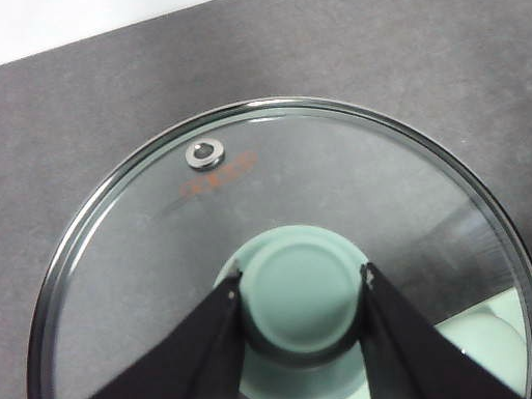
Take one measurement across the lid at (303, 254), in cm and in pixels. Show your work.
True span ≈ 15.4 cm
Opposite edges: (56, 254), (526, 254)
Apparent span = 526 - 56 = 470 px
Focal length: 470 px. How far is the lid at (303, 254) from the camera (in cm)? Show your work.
Distance from the camera = focal length * true span / apparent span = 470 * 15.4 / 470 = 15.4 cm
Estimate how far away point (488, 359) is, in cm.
23.7
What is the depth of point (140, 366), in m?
0.078
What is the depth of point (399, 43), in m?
0.478
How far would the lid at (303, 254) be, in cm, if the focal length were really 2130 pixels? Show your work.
Distance from the camera = focal length * true span / apparent span = 2130 * 15.4 / 470 = 69.8 cm
